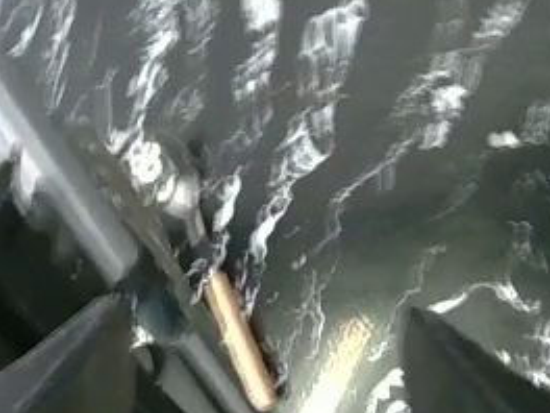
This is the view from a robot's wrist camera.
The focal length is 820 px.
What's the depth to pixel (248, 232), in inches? 17.1 in
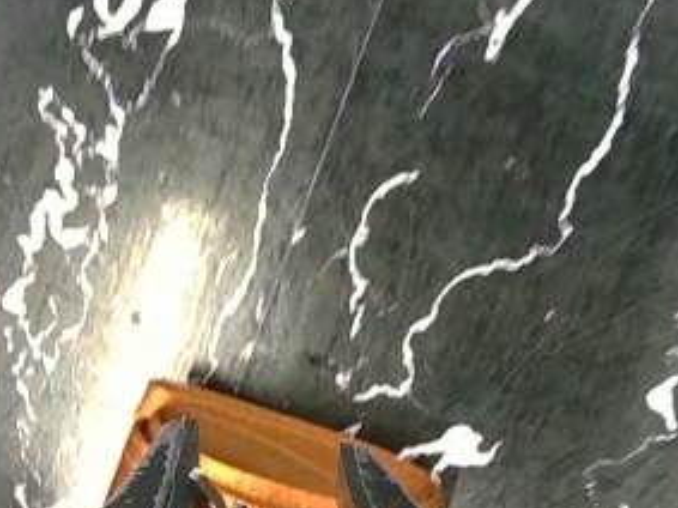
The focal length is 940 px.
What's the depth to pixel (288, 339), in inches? 8.9 in
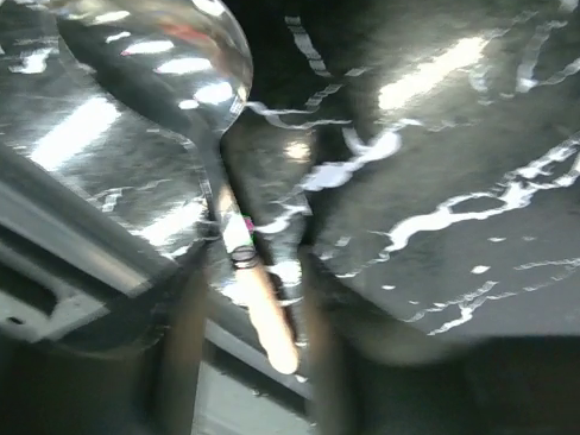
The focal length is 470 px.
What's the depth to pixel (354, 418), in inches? 2.8 in
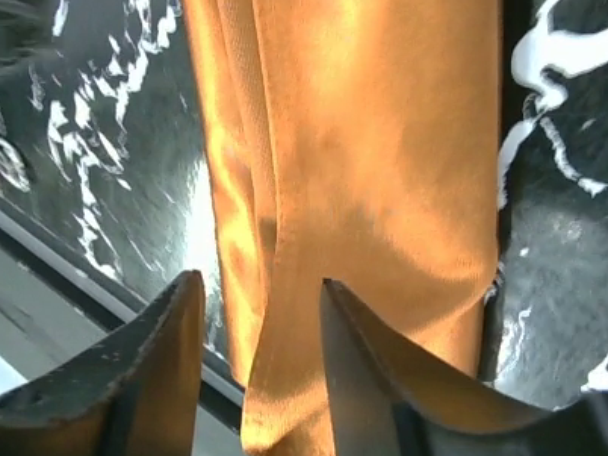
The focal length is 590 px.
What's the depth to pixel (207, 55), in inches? 7.0 in
